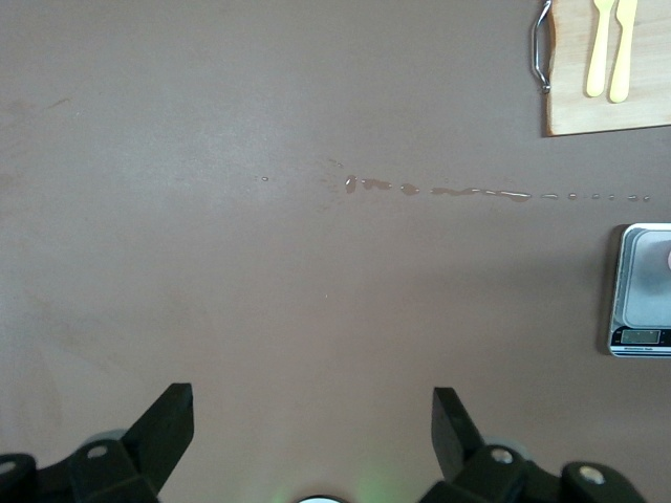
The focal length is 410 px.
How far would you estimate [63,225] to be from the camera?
24.90 inches

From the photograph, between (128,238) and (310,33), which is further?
(128,238)

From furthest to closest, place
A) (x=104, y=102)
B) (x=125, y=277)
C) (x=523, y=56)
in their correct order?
(x=125, y=277)
(x=104, y=102)
(x=523, y=56)

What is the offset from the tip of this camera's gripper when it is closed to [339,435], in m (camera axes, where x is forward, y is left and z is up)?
(0.515, -0.011, -0.239)

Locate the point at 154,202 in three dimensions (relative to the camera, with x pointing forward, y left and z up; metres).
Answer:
(0.619, 0.281, 0.081)

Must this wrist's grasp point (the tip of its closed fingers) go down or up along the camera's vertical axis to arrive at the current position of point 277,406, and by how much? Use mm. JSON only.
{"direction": "down", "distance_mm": 188}

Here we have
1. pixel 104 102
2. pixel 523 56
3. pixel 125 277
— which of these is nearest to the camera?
pixel 523 56

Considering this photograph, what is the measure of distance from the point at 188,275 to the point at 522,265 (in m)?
0.515

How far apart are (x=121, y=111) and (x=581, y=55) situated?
650mm

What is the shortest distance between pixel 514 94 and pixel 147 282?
61.7 cm

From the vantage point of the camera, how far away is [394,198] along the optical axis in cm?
60.0

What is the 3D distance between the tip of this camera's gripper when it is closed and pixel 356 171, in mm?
471

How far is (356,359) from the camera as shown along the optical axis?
652mm

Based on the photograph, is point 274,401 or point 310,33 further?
point 274,401

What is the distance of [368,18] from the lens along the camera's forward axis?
1.820 ft

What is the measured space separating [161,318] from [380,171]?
0.417 meters

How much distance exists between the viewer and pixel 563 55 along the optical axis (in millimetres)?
541

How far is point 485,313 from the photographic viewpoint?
62.7cm

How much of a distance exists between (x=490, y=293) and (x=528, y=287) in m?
0.059

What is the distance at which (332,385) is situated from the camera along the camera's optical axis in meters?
0.662

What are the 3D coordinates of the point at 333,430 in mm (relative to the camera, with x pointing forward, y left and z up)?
(678, 8, -292)

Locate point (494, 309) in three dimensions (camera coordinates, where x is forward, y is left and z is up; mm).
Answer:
(625, -240, -83)

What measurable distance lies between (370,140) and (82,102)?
0.429m

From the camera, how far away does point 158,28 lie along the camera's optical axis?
1.867ft

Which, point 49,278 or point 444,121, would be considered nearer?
point 444,121

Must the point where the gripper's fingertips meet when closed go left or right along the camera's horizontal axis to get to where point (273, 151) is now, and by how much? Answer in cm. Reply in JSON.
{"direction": "left", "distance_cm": 8.6}

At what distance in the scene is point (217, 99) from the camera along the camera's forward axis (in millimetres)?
584
